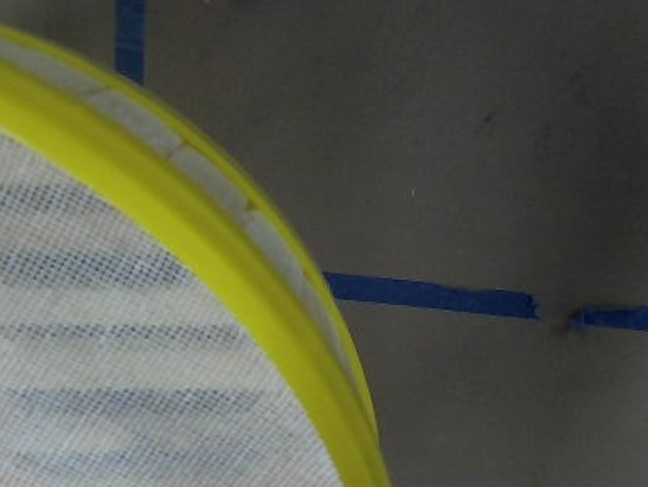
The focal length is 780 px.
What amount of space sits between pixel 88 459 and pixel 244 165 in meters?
0.139

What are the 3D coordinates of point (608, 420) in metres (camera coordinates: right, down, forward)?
(0.112, 0.069, 0.300)

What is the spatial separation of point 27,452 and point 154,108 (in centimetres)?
7.7

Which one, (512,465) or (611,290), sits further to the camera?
(512,465)

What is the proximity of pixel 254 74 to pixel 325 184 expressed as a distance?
44 millimetres

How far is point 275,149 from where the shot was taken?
27.5cm

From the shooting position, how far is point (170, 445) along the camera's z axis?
0.519 ft

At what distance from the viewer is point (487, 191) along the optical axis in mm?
277

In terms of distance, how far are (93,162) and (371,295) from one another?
7.28 inches

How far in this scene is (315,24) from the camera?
0.264m

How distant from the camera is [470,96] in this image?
26.9 cm

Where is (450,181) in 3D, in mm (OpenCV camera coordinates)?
(45, -22, 277)

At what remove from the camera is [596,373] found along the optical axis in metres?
0.295

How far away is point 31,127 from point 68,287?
0.148 ft

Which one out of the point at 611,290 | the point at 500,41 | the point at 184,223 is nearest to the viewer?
the point at 184,223

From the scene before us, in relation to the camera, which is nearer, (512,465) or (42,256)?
(42,256)

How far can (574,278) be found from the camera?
0.285 m

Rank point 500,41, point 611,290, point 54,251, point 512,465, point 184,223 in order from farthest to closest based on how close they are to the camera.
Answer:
1. point 512,465
2. point 611,290
3. point 500,41
4. point 54,251
5. point 184,223

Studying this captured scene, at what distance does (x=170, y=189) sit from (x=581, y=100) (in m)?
0.191

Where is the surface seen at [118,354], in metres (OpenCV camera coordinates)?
(-0.041, 0.022, 0.154)

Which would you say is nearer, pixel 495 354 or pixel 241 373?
pixel 241 373

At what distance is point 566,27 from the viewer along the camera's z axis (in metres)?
0.262

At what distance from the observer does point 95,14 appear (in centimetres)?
26.5
